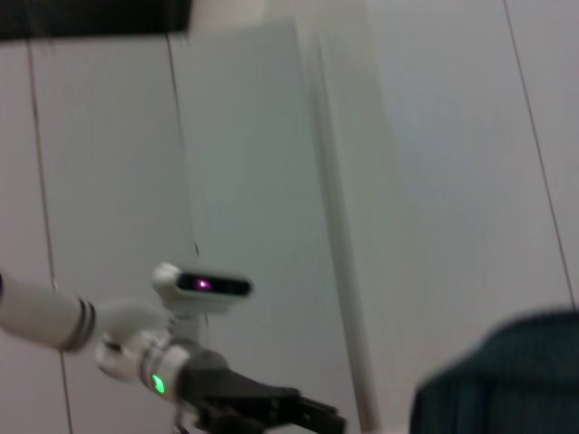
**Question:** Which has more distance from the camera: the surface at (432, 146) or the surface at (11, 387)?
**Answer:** surface at (11, 387)

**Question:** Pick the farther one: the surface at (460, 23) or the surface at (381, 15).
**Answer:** surface at (381, 15)

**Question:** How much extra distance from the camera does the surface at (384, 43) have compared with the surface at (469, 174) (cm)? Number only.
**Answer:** 17.8

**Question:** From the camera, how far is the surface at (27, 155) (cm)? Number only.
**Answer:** 146.0

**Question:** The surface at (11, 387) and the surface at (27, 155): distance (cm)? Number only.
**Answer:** 59.7

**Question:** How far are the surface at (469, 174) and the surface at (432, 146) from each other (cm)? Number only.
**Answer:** 10.8

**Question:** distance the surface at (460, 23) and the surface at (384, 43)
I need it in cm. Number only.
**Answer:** 24.9

